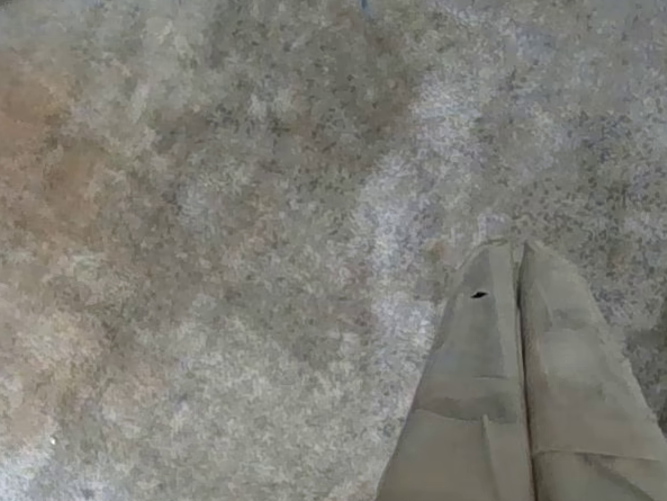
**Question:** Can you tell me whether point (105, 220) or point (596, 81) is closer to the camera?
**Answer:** point (596, 81)

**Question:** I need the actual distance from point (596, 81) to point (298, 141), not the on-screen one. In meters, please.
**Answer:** about 0.198 m

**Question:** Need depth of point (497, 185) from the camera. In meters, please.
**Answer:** about 0.479 m

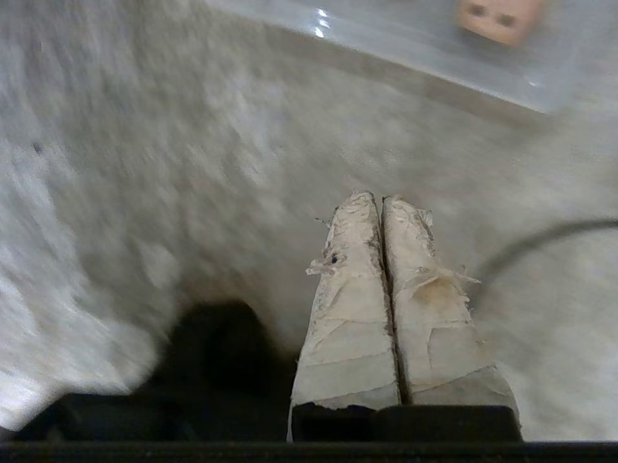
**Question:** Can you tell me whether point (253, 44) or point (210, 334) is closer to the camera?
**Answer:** point (253, 44)

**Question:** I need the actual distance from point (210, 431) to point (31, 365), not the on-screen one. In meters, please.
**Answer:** about 0.606 m

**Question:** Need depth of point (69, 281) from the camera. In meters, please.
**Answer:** about 0.631 m

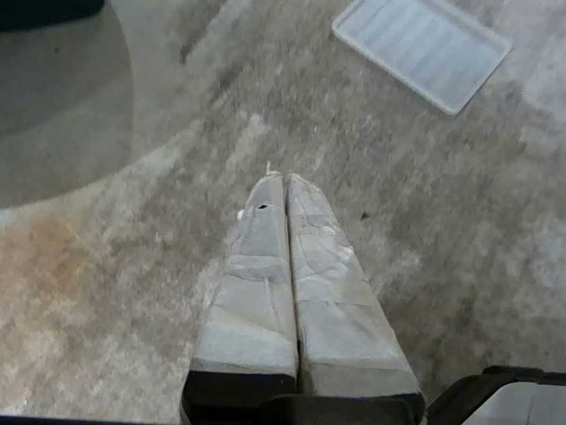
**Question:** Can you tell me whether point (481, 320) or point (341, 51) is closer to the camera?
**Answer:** point (481, 320)

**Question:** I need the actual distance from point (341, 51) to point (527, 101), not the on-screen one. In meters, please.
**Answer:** about 0.325 m

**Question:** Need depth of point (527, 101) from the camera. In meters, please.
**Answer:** about 0.776 m

